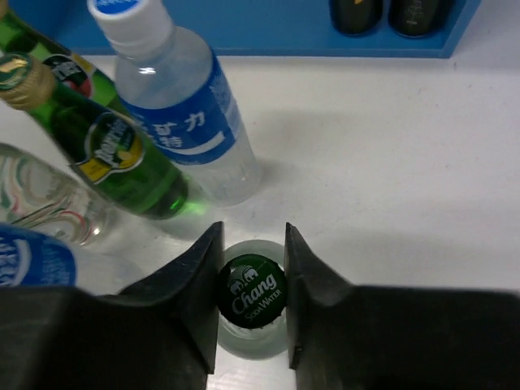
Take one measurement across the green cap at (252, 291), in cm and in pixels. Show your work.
True size ≈ 2.5 cm
Opposite edges: (252, 254), (252, 328)
Size in pixels = 328 - 254 = 74 px
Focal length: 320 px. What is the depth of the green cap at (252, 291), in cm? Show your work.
Distance = focal length × true size / size in pixels = 320 × 2.5 / 74 = 10.8 cm
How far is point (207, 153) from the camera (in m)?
0.218
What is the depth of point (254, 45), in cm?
37.1
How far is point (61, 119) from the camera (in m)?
0.192
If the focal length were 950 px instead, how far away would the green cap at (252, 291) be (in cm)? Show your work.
Distance = focal length × true size / size in pixels = 950 × 2.5 / 74 = 32.1 cm
